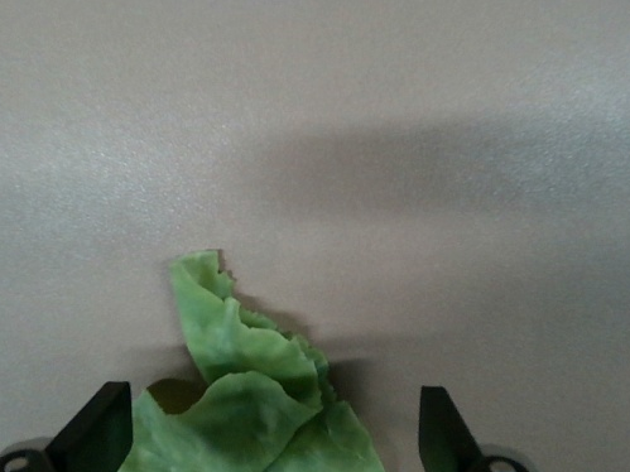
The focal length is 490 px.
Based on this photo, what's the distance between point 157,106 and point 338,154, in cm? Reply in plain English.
As the crow flies, point 157,106 to point 338,154 is 6.4 cm.
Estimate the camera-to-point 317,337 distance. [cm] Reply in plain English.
The distance from the camera to point 317,337 is 17.4 cm.
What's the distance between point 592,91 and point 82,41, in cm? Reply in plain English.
A string stretched from point 592,91 to point 82,41 would measure 17.2 cm.
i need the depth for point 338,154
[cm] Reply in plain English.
Point 338,154 is at a depth of 16.6 cm.
